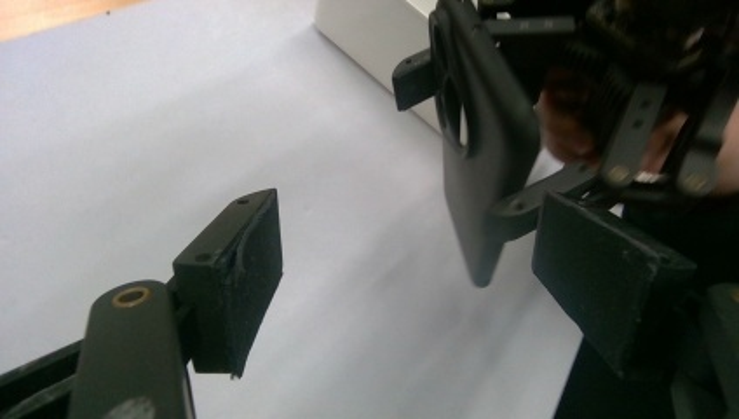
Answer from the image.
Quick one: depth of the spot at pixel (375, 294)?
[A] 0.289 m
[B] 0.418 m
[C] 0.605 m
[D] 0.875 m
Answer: A
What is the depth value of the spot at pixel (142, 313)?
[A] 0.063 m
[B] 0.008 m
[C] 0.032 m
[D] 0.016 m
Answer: A
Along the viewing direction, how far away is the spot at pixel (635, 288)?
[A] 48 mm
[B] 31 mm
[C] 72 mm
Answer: C
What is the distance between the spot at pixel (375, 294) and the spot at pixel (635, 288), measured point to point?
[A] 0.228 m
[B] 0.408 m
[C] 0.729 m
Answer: A
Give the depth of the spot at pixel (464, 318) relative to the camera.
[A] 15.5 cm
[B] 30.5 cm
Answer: B
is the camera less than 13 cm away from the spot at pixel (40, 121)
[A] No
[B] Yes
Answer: A
